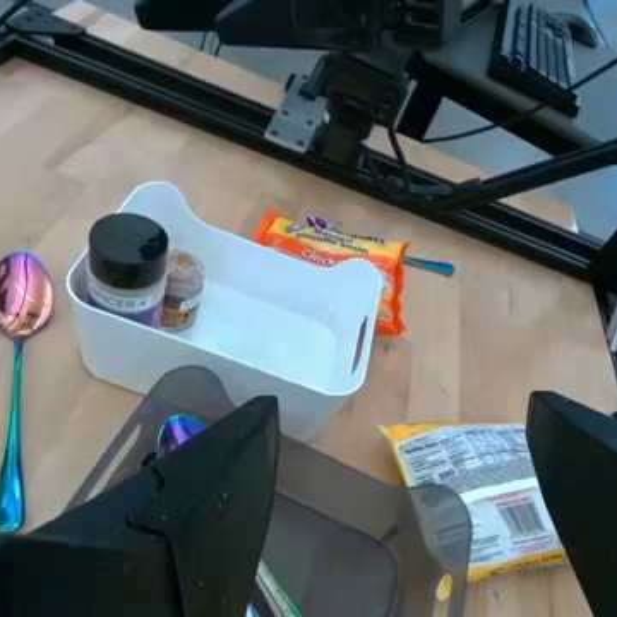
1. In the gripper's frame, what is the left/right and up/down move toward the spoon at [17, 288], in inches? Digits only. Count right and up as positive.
-9.4, -2.3
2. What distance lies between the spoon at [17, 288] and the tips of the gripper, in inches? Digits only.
14.3
